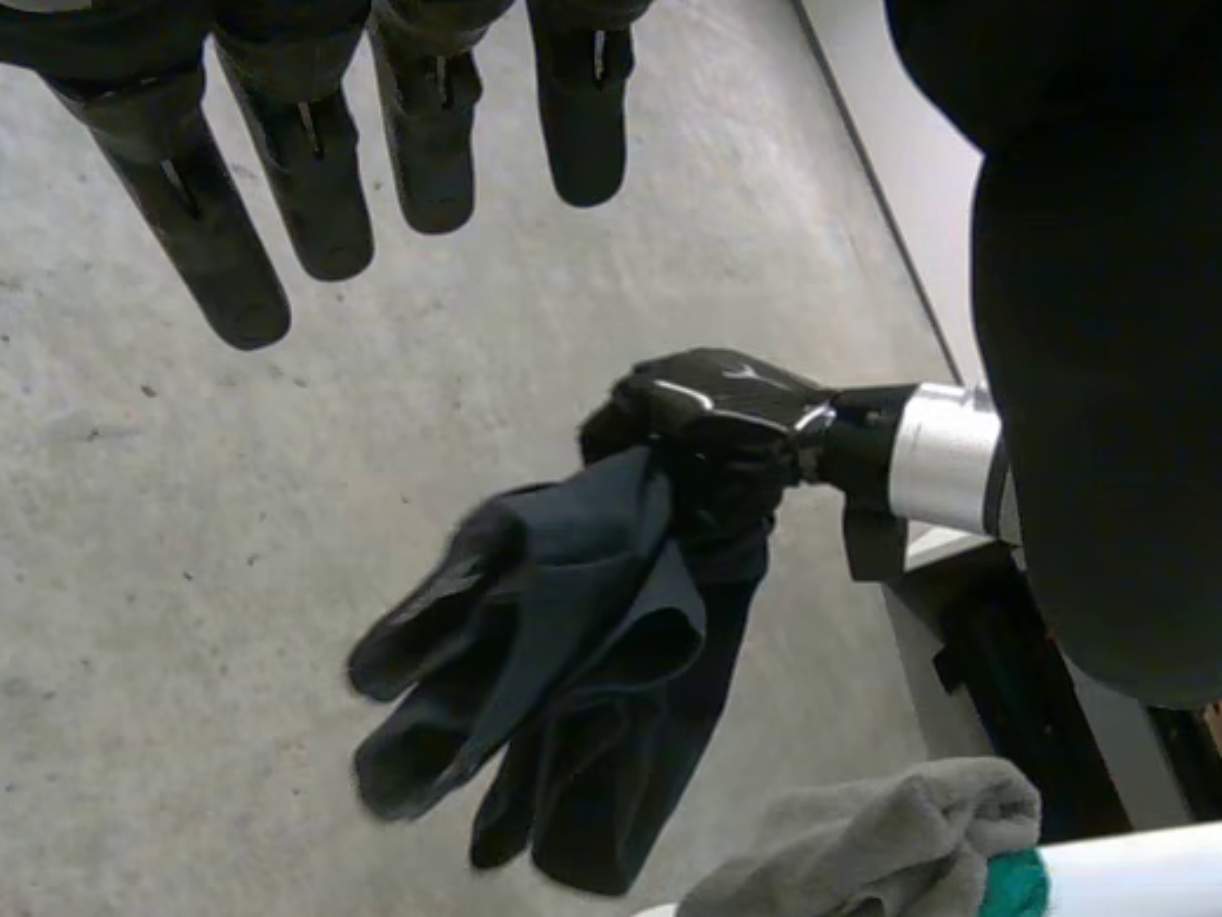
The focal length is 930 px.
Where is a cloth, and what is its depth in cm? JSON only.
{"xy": [858, 866], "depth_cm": 55.0}
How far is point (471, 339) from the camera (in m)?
1.041
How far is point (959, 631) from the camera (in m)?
1.873
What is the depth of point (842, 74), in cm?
250.4
